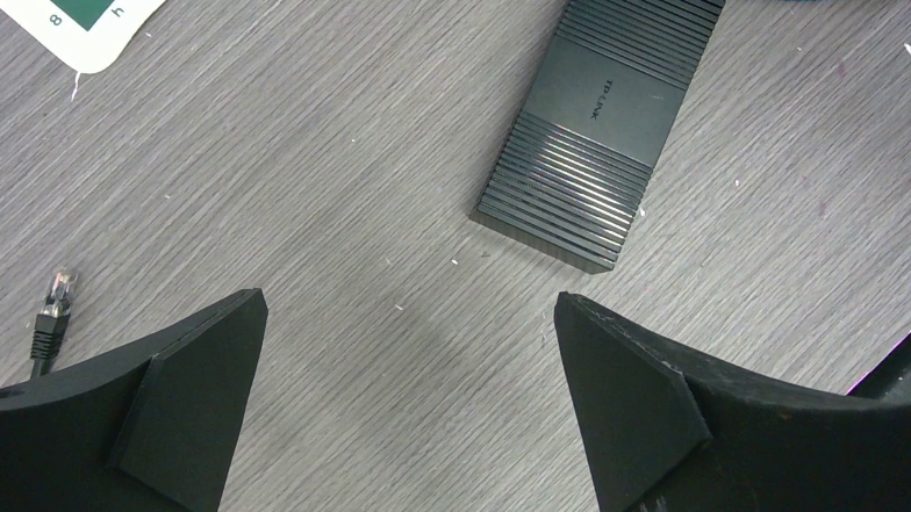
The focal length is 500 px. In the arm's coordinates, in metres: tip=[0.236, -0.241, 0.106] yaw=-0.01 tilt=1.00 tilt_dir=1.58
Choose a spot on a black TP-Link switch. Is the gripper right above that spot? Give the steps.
Black TP-Link switch: at (564, 192)
Spot straight below the gripper: (415, 305)
Error right in the picture ≈ 0.066 m
Error up in the picture ≈ 0.050 m
Picture right, in the arm's axes = (cos(yaw), sin(yaw)) = (cos(-0.01), sin(-0.01)) = (1.000, -0.010)
Picture up, in the arm's axes = (-sin(yaw), cos(yaw)) = (0.010, 1.000)
Move = error right × picture right + error up × picture up = 0.066 × (1.000, -0.010) + 0.050 × (0.010, 1.000) = (0.067, 0.049) m
Target = tip + move = (0.236, -0.241) + (0.067, 0.049) = (0.303, -0.192) m
Length of the move = √(0.067² + 0.049²) = 0.083 m
Lined up (within 0.02 m)? 0.083 ≥ 0.02, so no
